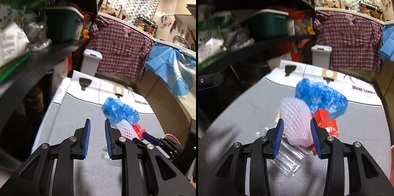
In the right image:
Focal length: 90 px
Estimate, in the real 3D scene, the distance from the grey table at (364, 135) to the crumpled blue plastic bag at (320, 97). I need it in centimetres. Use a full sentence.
Taking depth into account, the grey table at (364, 135) and the crumpled blue plastic bag at (320, 97) are 14.4 cm apart.
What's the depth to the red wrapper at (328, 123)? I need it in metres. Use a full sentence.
The camera is separated from the red wrapper at (328, 123) by 0.141 m.
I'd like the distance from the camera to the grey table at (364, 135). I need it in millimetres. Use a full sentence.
The grey table at (364, 135) sits 151 mm from the camera.
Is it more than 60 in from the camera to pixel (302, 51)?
no
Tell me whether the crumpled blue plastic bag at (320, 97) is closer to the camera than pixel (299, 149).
no
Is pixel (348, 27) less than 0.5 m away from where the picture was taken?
no
